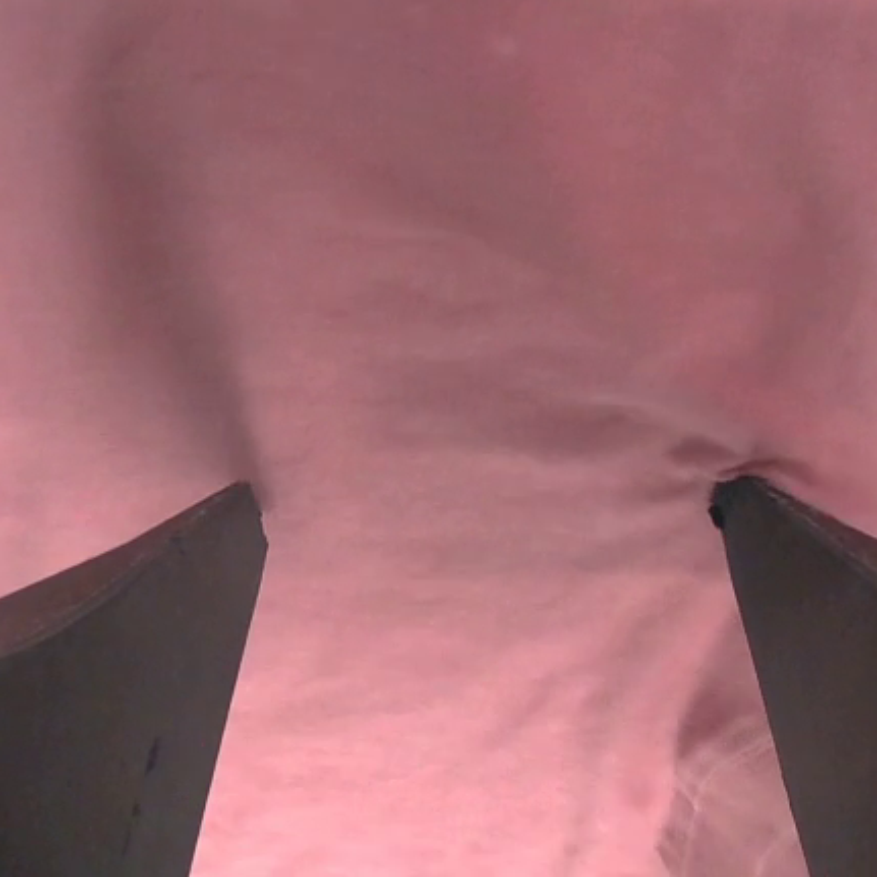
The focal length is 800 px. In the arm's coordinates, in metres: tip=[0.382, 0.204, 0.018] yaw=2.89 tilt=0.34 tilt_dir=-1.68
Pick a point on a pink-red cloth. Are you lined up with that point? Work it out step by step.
Pink-red cloth: pixel (483, 226)
Spot straight below the gripper: (494, 481)
Error right in the picture ~ -0.002 m
Error up in the picture ~ 0.051 m
Picture right, in the arm's axes = (cos(yaw), sin(yaw)) = (cos(2.89), sin(2.89)) = (-0.969, 0.249)
Picture up, in the arm's axes = (-sin(yaw), cos(yaw)) = (-0.249, -0.969)
Move = error right * picture right + error up * picture up = -0.002 * (-0.969, 0.249) + 0.051 * (-0.249, -0.969) = (-0.011, -0.050) m
New position = tip + move = (0.382, 0.204) + (-0.011, -0.050) = (0.371, 0.154) m
Distance to move = sqrt((-0.011)**2 + (-0.050)**2) = 0.051 m
Lined up (within 0.02 m)? 0.051 >= 0.02, so no
